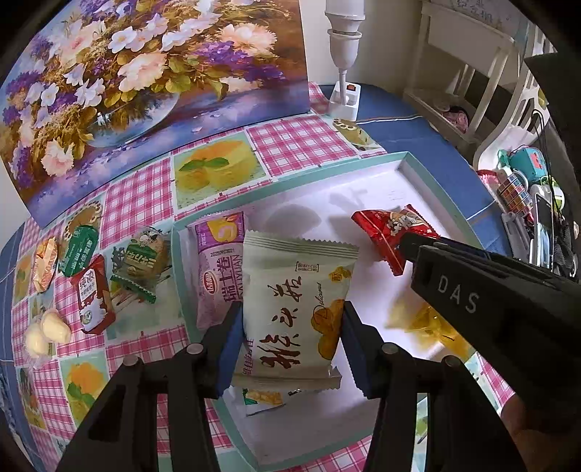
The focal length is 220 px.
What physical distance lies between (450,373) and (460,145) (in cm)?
50.0

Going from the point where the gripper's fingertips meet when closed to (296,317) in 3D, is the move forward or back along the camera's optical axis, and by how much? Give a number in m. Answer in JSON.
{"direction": "back", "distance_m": 0.025}

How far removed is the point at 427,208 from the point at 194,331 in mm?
281

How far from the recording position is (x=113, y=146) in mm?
237

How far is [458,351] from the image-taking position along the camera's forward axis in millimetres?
134

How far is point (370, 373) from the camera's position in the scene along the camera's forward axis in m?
0.066

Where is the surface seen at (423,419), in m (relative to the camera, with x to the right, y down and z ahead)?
(0.122, 0.155, 0.131)

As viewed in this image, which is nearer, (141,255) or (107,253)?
(141,255)

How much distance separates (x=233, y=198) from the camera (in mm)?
207

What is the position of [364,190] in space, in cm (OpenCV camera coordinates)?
(8.7, -6.9, 24.3)

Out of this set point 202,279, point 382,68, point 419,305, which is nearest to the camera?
point 202,279

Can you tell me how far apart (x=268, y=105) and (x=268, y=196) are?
18.7 cm

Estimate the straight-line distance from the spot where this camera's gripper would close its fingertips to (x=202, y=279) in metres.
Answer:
0.075

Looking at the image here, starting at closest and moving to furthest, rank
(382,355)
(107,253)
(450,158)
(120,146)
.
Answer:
(382,355) → (107,253) → (120,146) → (450,158)

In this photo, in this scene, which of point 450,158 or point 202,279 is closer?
point 202,279

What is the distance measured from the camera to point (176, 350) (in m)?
0.169

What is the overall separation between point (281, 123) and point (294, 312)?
1.008 ft

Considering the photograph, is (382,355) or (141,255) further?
(141,255)

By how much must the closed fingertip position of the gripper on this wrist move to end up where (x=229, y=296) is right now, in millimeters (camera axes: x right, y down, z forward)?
(-44, 0, 26)

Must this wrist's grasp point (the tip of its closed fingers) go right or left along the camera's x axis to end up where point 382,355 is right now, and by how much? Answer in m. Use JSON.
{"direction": "right", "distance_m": 0.034}

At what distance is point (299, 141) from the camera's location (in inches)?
11.33

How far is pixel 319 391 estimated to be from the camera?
154 mm

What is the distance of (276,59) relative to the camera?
0.791ft

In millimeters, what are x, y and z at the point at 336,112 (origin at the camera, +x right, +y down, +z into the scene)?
(77, -226, 313)

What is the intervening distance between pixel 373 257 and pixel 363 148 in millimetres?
170

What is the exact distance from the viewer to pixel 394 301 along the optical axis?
7.32 inches

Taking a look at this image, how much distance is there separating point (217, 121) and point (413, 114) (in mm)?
380
